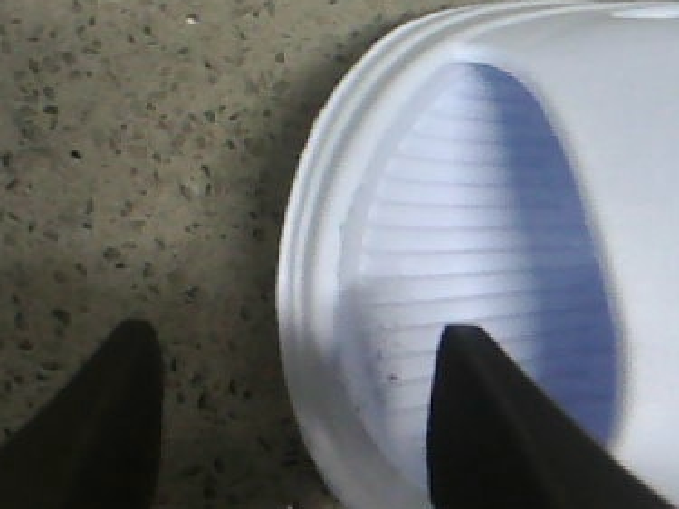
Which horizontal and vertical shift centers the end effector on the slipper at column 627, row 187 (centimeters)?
5.3 centimetres right / 1.2 centimetres up.
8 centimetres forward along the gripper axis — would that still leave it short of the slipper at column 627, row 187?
No.
